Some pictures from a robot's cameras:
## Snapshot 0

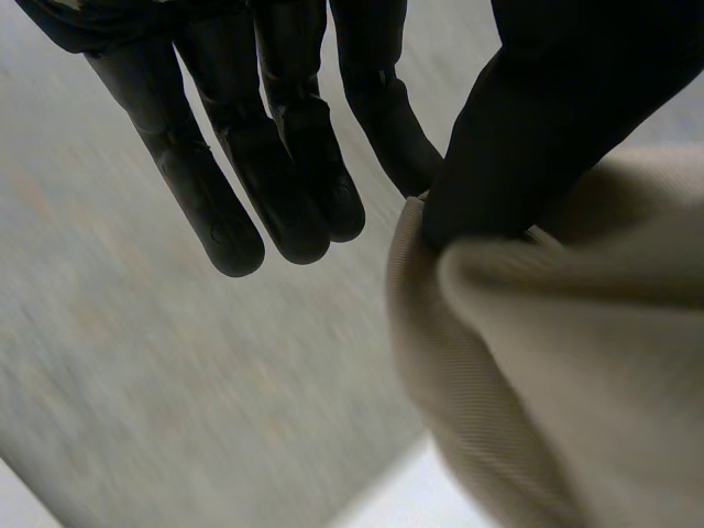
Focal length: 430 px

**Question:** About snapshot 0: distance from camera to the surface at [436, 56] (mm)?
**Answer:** 628mm or so.

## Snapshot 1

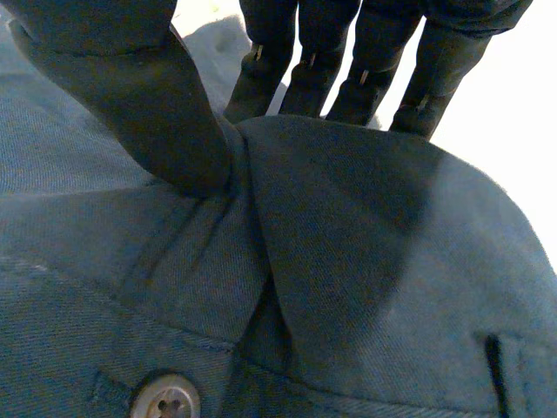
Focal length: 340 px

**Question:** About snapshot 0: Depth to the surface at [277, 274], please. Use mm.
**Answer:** Somewhere near 581mm.

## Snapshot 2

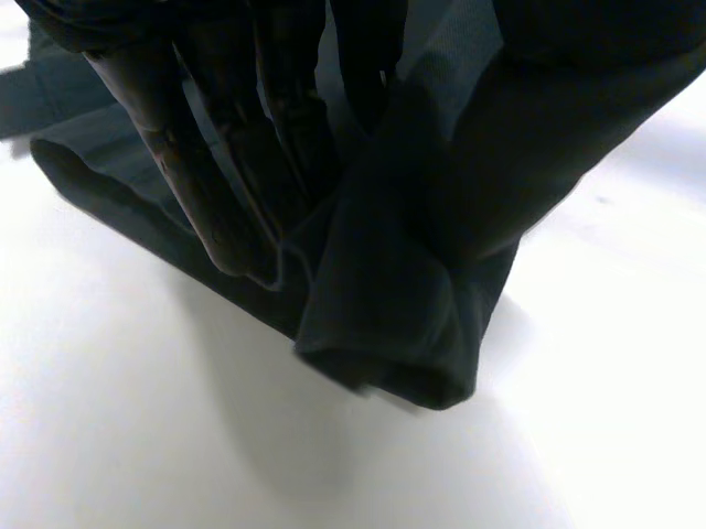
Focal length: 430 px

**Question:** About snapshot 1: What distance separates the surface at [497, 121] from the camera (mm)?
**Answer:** The camera is 566mm from the surface at [497, 121].

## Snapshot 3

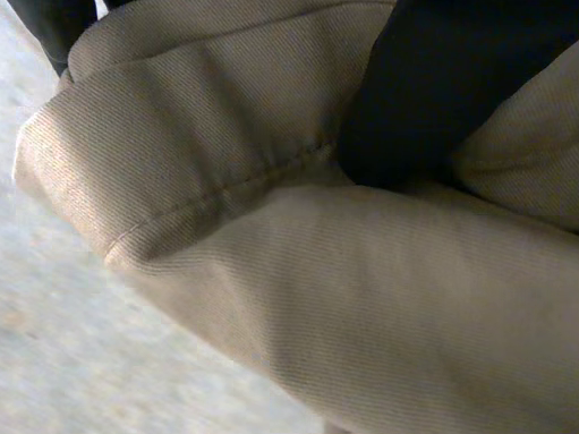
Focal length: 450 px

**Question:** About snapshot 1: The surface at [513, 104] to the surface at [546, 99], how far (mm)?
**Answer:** It's about 42mm.

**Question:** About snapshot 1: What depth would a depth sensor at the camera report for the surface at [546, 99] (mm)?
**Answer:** Estimated at 521mm.

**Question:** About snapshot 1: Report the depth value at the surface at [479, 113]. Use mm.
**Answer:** The depth is 578mm.

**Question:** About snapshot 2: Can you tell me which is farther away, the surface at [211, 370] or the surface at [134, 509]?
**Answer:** The surface at [211, 370].

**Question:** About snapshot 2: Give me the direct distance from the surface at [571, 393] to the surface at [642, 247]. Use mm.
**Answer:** My estimate is 149mm.

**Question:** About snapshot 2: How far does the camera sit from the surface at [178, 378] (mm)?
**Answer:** About 273mm.

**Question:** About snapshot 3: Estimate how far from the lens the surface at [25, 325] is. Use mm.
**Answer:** Somewhere near 534mm.

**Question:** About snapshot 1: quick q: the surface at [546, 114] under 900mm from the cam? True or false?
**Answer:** True.

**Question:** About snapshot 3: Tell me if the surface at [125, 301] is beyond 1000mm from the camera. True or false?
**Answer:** False.

